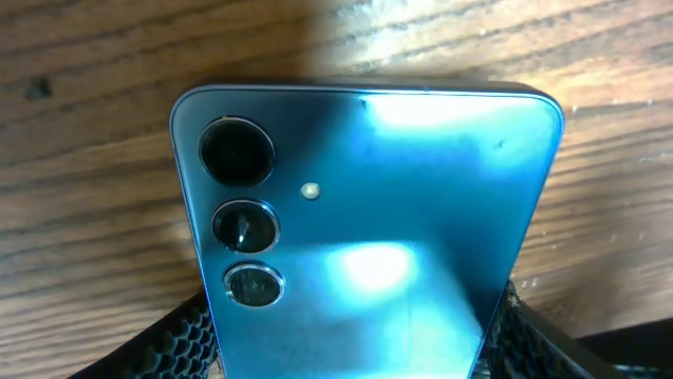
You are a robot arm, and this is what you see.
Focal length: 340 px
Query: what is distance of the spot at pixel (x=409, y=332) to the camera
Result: 9 cm.
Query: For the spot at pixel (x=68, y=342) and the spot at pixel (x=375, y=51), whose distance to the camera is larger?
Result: The spot at pixel (x=68, y=342).
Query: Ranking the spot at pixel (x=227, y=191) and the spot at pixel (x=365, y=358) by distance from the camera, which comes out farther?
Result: The spot at pixel (x=365, y=358).
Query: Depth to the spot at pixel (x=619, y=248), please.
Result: 12 cm.
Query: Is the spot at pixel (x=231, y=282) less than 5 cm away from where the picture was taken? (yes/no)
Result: No.
